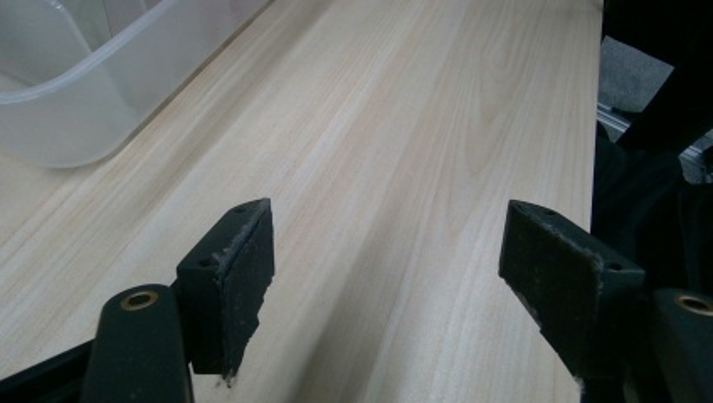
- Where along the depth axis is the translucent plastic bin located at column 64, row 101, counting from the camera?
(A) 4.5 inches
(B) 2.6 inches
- (A)
